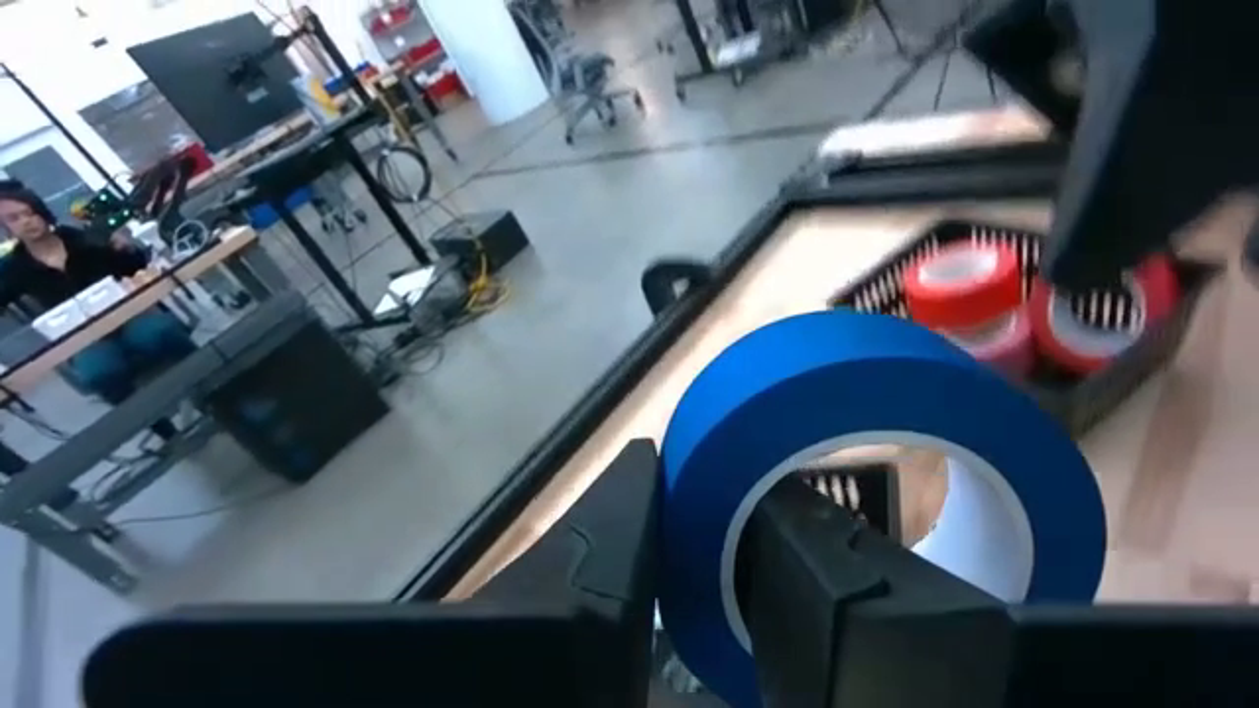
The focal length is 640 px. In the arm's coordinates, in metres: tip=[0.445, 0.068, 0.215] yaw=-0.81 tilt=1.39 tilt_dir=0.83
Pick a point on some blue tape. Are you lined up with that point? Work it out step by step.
Blue tape: at (837, 374)
Where the gripper would land, going straight down: (694, 472)
Gap right in the picture: about 0.024 m
Gap up in the picture: about -0.015 m, after correcting for the viewing angle (in raw pixels, the point is above the landing spot)
Picture right, in the arm's axes = (cos(yaw), sin(yaw)) = (cos(-0.81), sin(-0.81)) = (0.689, -0.724)
Picture up, in the arm's axes = (-sin(yaw), cos(yaw)) = (0.724, 0.689)
Move = gap right * picture right + gap up * picture up = 0.024 * (0.689, -0.724) + (-0.015) * (0.724, 0.689) = (0.006, -0.028) m
New position = tip + move = (0.445, 0.068) + (0.006, -0.028) = (0.451, 0.040) m
Distance to move = sqrt(0.006^2 + (-0.028)^2) = 0.029 m
Lined up (within 0.02 m)? 0.029 >= 0.02, so no
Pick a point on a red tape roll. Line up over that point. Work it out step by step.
Red tape roll: at (964, 284)
Where the gripper would land, going straight down: (694, 472)
Gap right in the picture: about 0.137 m
Gap up in the picture: about 0.244 m
Picture right, in the arm's axes = (cos(yaw), sin(yaw)) = (cos(-0.81), sin(-0.81)) = (0.689, -0.724)
Picture up, in the arm's axes = (-sin(yaw), cos(yaw)) = (0.724, 0.689)
Move = gap right * picture right + gap up * picture up = 0.137 * (0.689, -0.724) + 0.244 * (0.724, 0.689) = (0.271, 0.069) m
New position = tip + move = (0.445, 0.068) + (0.271, 0.069) = (0.716, 0.137) m
Distance to move = sqrt(0.271^2 + 0.069^2) = 0.280 m
Lined up already (within 0.02 m)? 0.280 >= 0.02, so no
